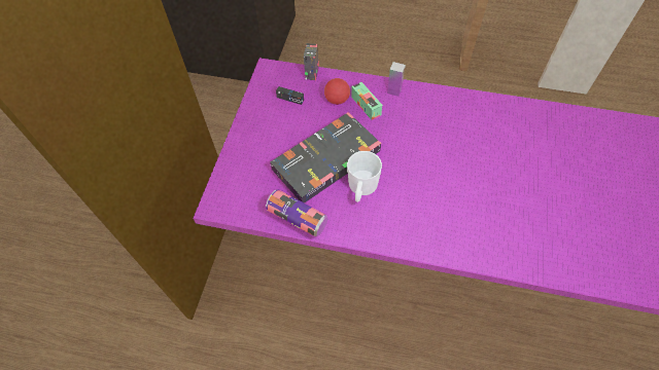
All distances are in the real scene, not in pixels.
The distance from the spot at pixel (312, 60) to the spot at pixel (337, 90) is 11 centimeters.
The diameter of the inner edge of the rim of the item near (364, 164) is 7 centimeters.
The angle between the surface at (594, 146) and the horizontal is 0 deg.
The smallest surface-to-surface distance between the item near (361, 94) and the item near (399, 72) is 6 centimeters.
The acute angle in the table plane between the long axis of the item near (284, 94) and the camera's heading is 67 deg.
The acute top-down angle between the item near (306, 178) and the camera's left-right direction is 39 deg.
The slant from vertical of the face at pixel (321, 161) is 90 deg.
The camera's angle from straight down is 32 deg.
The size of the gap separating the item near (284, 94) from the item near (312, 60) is 7 centimeters.
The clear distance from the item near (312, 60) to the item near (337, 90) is 6 centimeters.
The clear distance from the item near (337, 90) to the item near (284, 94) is 5 centimeters.
